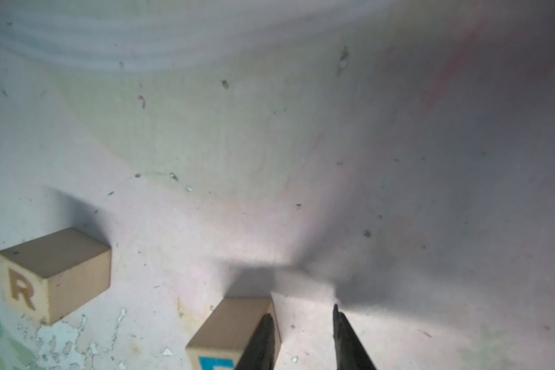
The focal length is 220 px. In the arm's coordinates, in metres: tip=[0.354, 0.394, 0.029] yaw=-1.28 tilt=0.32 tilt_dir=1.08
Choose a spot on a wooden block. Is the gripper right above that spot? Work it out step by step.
Wooden block: pixel (53, 269)
Going straight down, the gripper lands at: (303, 302)
Error right in the picture ~ -0.118 m
Error up in the picture ~ 0.014 m
Picture right, in the arm's axes = (cos(yaw), sin(yaw)) = (cos(-1.28), sin(-1.28)) = (0.287, -0.958)
Picture up, in the arm's axes = (-sin(yaw), cos(yaw)) = (0.958, 0.287)
Move = error right * picture right + error up * picture up = -0.118 * (0.287, -0.958) + 0.014 * (0.958, 0.287) = (-0.020, 0.117) m
New position = tip + move = (0.354, 0.394) + (-0.020, 0.117) = (0.334, 0.511) m
Length of the move = sqrt((-0.020)**2 + 0.117**2) = 0.119 m
Lined up (within 0.02 m)? 0.119 >= 0.02, so no
